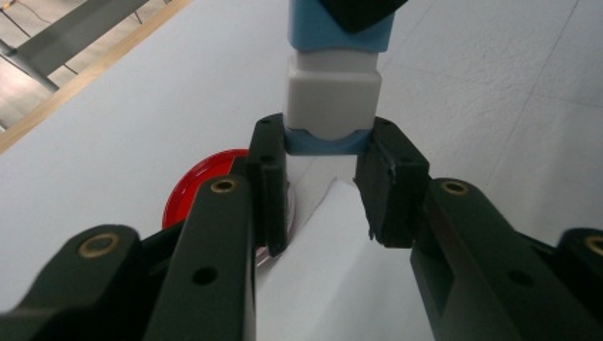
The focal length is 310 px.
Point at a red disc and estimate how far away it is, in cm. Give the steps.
Position in the image: (214, 166)
Opposite edges: (162, 220), (230, 149)
Size in pixels = sqrt((230 - 162)^2 + (220 - 149)^2) = 98 px
Physical size ≈ 5.7 cm
Depth = focal length * physical size / size in pixels = 310 * 5.7 / 98 = 18.0 cm
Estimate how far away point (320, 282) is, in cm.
14.8
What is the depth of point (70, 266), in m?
0.053
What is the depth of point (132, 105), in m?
0.285
